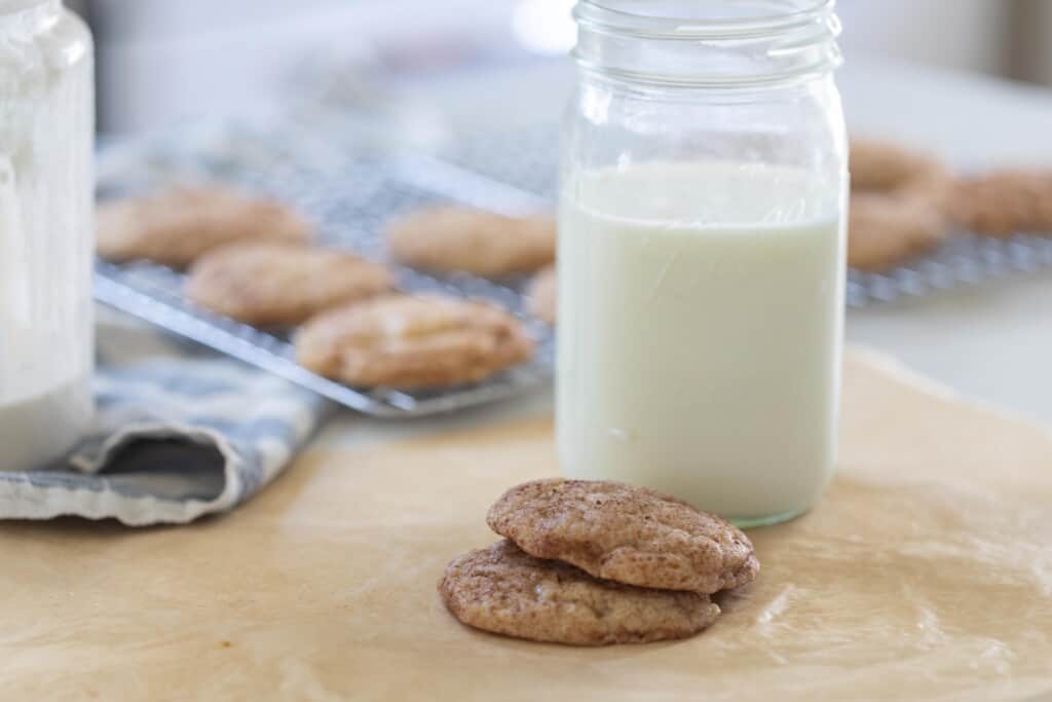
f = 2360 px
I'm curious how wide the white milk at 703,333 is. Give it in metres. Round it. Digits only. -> 0.09
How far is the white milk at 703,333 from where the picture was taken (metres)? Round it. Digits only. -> 0.77
